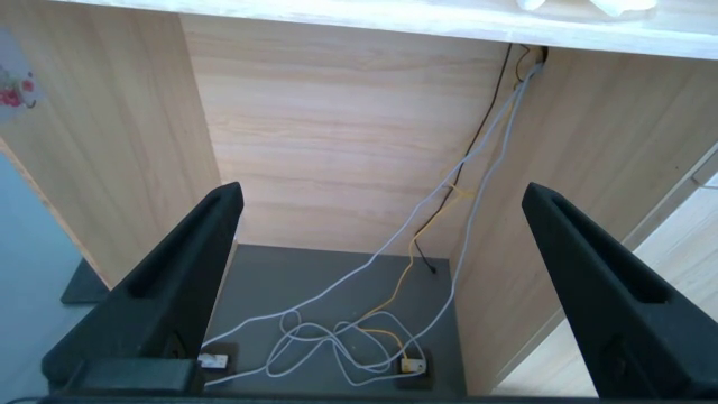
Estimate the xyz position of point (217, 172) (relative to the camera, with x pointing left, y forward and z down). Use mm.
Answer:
(399, 1064, -111)

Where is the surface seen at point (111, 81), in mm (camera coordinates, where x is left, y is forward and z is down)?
(399, 610, -211)

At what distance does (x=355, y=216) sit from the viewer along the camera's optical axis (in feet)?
3.95

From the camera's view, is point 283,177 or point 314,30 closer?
point 314,30

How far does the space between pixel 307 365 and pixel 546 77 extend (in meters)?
0.93

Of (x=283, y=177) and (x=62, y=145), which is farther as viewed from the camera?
(x=283, y=177)

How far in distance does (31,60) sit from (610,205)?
0.79 m

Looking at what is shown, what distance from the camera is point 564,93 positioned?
69.8 centimetres

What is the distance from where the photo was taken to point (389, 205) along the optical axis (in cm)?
116.3

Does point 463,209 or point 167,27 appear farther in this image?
point 463,209

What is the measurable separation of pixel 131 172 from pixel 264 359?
0.66m

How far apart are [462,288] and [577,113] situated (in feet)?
2.14

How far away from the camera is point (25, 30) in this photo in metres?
0.46

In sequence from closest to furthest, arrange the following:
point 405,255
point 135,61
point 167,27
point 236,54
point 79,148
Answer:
1. point 79,148
2. point 135,61
3. point 167,27
4. point 236,54
5. point 405,255

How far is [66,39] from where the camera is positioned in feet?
1.70

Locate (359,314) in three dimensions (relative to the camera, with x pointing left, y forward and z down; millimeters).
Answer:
(0, 1180, 319)

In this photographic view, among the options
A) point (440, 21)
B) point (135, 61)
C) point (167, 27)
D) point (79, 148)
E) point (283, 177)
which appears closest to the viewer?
point (440, 21)

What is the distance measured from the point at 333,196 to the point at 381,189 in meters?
0.15

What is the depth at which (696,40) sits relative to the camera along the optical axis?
28.1cm

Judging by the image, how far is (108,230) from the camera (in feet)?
2.06

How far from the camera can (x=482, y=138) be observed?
3.165 ft

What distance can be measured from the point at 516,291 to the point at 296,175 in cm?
64.6

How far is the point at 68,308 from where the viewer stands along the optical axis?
117.1 centimetres
